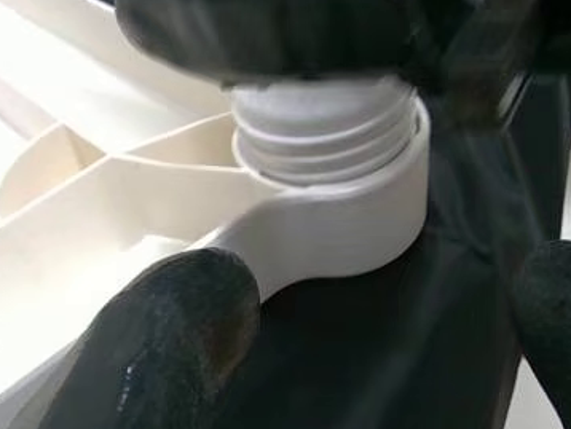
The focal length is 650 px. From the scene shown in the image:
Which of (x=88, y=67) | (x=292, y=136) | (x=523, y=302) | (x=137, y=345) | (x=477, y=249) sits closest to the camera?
(x=137, y=345)

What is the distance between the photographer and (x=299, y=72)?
0.375ft

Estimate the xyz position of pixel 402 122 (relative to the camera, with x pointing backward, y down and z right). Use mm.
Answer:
(-162, -23, 30)

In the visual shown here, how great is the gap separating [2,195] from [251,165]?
0.069 meters

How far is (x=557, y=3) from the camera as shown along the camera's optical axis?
4.20 inches

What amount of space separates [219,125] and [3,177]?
0.199ft

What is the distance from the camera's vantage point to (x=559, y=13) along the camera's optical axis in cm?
10.8

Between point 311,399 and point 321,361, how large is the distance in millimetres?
11

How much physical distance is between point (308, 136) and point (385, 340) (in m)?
0.054

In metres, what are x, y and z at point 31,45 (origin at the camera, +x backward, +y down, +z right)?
(-0.272, -0.069, -0.103)

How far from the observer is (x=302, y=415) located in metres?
0.151

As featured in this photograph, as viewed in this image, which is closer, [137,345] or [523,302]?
[137,345]

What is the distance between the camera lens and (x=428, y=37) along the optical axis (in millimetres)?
105

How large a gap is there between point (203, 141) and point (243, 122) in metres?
0.031

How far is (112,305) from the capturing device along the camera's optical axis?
0.256 feet

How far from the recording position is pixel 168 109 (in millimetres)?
233

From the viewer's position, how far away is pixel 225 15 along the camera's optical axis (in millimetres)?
111

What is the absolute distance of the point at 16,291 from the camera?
164mm

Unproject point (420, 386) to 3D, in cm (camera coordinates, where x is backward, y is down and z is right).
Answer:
(-15.6, 4.2, 3.3)

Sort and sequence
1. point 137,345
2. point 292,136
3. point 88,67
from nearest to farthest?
point 137,345 → point 292,136 → point 88,67

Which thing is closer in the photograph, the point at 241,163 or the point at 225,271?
the point at 225,271

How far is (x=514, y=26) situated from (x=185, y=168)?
99mm

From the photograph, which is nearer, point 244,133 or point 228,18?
point 228,18
